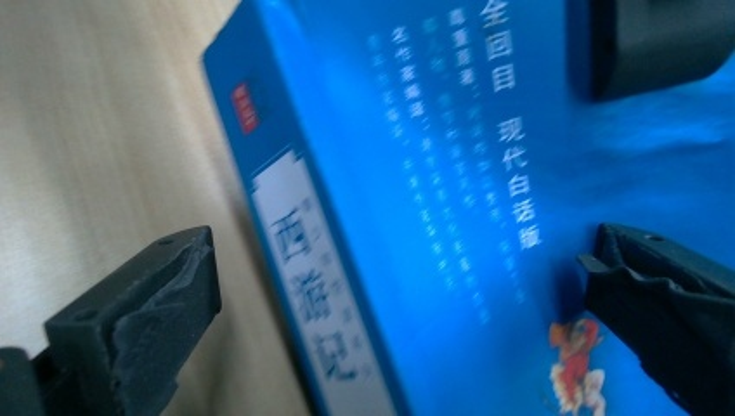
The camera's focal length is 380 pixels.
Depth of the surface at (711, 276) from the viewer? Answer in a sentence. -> I'd say 6.4cm.
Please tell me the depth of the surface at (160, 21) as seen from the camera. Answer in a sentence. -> It's about 16.4cm away.
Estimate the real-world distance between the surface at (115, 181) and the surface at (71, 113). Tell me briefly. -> 2.9cm
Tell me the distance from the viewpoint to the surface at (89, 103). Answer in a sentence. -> It's roughly 13.2cm from the lens.
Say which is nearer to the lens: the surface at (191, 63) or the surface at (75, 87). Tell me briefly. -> The surface at (75, 87).
